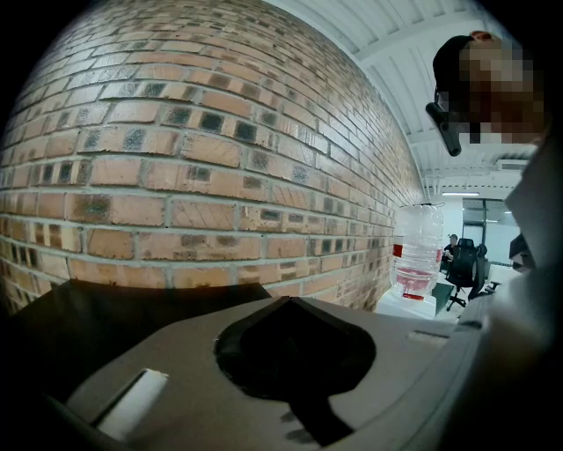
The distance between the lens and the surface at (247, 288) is 9.5 in.
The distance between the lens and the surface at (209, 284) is 8.9 in.
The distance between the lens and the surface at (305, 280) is 14.0 in.
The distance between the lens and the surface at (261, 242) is 11.0 in.
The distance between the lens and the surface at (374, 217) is 22.5 in.
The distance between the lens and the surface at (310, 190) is 13.4 in.
